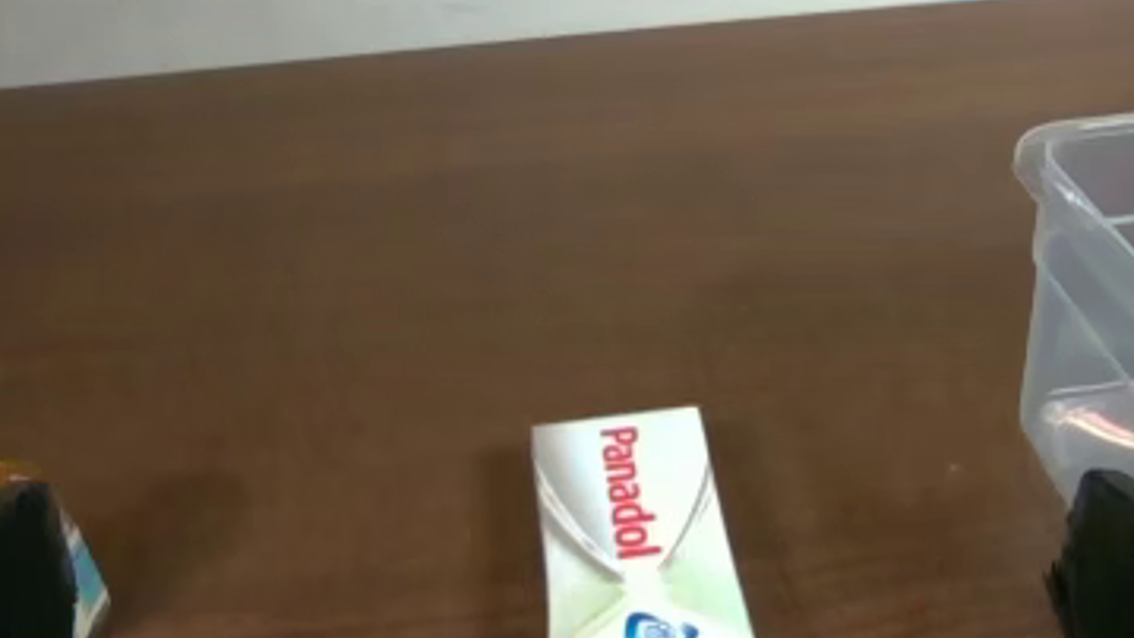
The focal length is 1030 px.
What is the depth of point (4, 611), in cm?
8.4
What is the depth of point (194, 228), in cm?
46.0
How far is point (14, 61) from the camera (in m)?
0.60
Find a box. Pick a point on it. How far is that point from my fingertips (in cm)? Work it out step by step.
Where the fingertips would meet: at (564, 533), depth ≈ 9.5 cm
Box: at (652, 636), depth ≈ 23.9 cm
Ahead = object depth − fingertip depth = 23.9 − 9.5 = 14.4 cm
Right of the fingertips ≈ 1.9 cm
Down from the fingertips ≈ 7.5 cm
Distance = √(ahead² + right² + down²) = √(14.4² + 1.9² + 7.5²) = 16.3 cm
